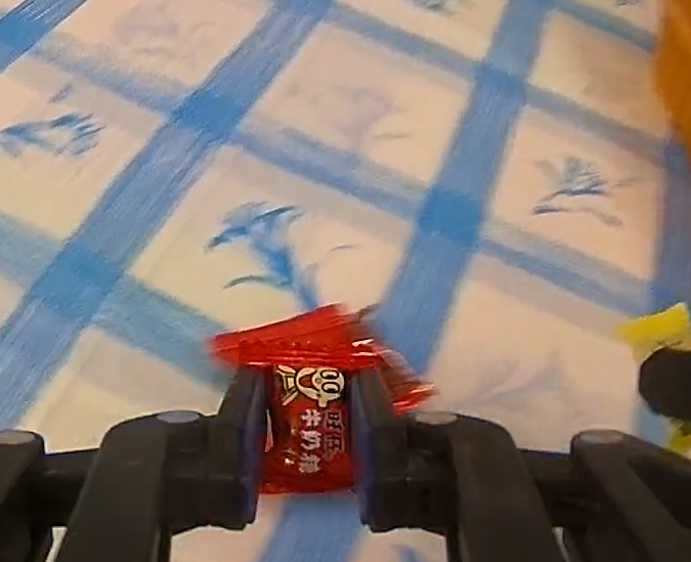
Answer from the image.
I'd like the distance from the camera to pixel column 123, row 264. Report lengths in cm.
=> In this image, the depth of pixel column 123, row 264 is roughly 29.2 centimeters.
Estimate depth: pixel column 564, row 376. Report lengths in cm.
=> In camera coordinates, pixel column 564, row 376 has a depth of 30.4 centimeters.
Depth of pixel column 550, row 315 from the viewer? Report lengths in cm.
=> Relative to the camera, pixel column 550, row 315 sits at a depth of 32.2 centimeters.
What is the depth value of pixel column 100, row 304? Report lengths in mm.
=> Looking through the camera, pixel column 100, row 304 is about 279 millimeters away.
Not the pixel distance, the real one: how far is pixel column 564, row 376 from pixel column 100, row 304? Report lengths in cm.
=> The distance from pixel column 564, row 376 to pixel column 100, row 304 is 18.6 centimeters.
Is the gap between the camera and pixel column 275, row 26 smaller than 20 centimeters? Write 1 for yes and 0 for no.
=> 0
